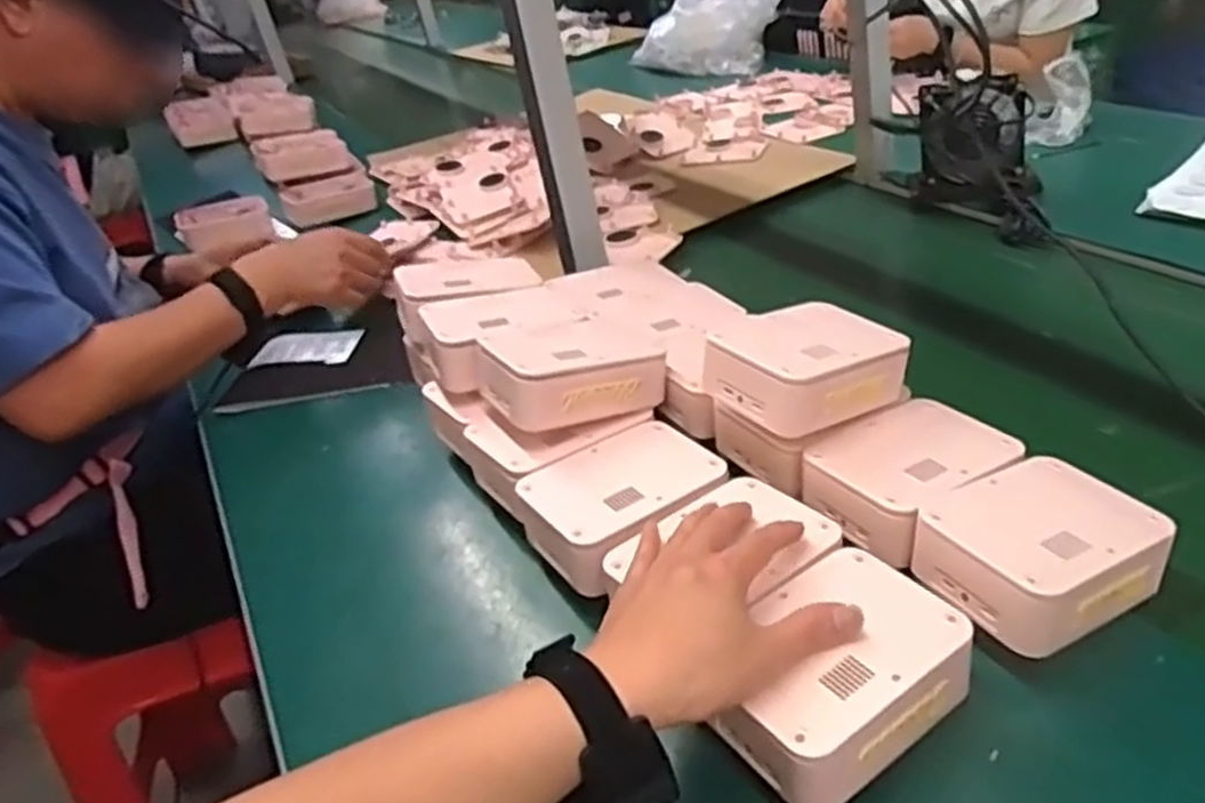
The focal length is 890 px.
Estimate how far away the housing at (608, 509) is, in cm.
63.2
